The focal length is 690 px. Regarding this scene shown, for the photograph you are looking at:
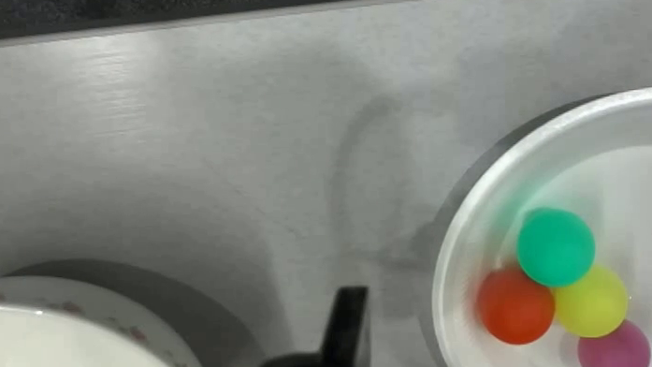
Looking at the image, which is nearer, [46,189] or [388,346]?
[46,189]

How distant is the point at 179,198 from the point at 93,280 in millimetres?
70

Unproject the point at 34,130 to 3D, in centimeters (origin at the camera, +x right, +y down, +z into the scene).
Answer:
(-13.7, -2.4, 35.1)

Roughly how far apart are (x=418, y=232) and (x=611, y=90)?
12.4cm

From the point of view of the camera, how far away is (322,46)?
1.078 ft

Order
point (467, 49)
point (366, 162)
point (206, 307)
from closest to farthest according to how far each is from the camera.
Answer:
point (467, 49) < point (366, 162) < point (206, 307)

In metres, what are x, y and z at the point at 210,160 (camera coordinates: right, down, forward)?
(-0.057, -0.011, 0.354)

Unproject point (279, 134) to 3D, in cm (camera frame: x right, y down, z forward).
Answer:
(-2.2, -2.4, 34.8)

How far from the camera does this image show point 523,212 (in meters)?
0.350

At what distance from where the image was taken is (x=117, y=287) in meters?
0.387

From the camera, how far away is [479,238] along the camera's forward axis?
1.133 ft

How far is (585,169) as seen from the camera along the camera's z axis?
1.125 ft

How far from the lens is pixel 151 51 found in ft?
1.092

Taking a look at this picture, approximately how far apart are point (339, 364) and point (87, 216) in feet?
0.904

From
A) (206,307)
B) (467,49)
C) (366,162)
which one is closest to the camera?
(467,49)

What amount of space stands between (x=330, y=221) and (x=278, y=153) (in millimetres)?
46

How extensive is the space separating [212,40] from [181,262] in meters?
0.121

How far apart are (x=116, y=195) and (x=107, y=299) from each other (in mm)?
56

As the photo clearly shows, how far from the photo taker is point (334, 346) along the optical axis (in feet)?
0.417

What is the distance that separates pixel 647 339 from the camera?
0.384 metres

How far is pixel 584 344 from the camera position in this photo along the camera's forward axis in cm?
35.4

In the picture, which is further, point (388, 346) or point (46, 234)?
point (388, 346)
